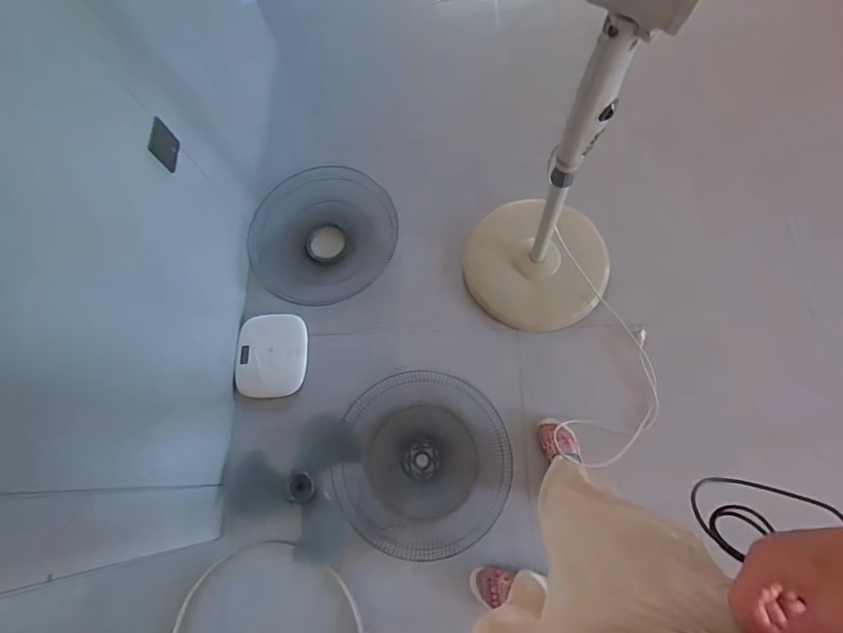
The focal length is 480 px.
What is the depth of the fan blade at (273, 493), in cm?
120.6
